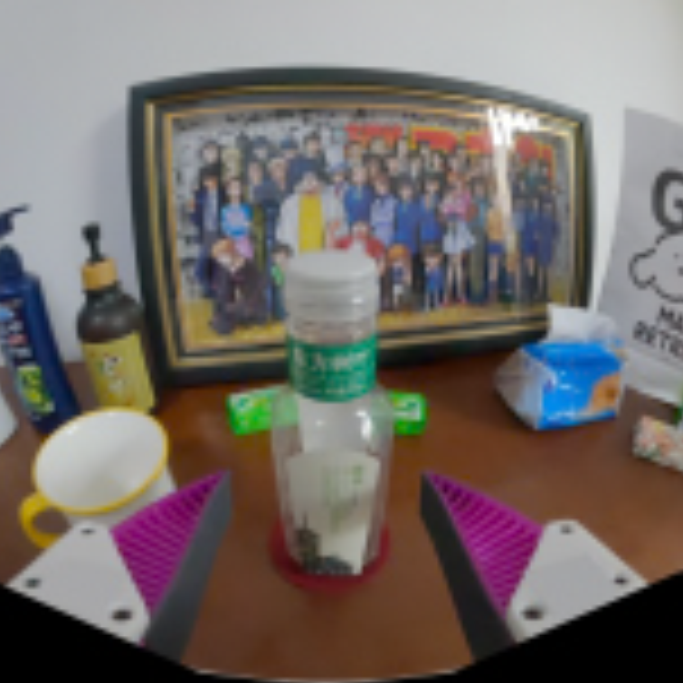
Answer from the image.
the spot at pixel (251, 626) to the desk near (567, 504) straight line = 263 mm
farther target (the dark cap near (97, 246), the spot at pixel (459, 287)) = the spot at pixel (459, 287)
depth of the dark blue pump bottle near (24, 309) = 276 mm
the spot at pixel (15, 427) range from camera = 332 mm
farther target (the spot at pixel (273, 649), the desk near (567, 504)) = the desk near (567, 504)
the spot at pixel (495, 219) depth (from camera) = 450 mm
